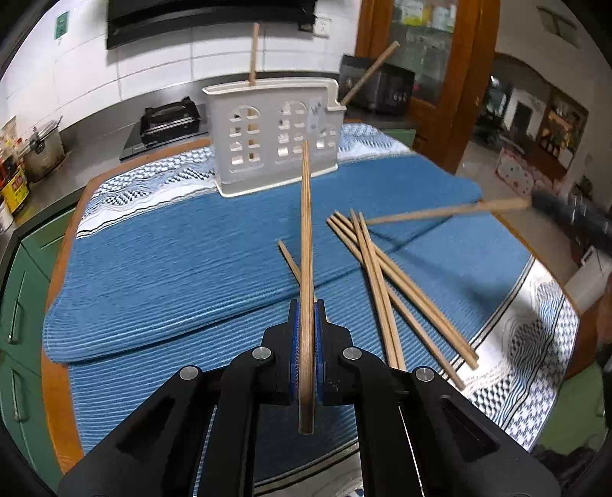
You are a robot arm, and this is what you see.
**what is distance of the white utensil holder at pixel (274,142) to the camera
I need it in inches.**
Around 10.8in

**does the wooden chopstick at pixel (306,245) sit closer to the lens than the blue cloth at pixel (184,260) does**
Yes

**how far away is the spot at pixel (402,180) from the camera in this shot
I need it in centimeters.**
Around 37.0cm

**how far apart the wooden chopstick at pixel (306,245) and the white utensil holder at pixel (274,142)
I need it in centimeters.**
Around 18.9cm

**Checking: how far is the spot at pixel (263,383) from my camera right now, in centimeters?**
Around 6.9cm

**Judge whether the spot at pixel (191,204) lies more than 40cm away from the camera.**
No

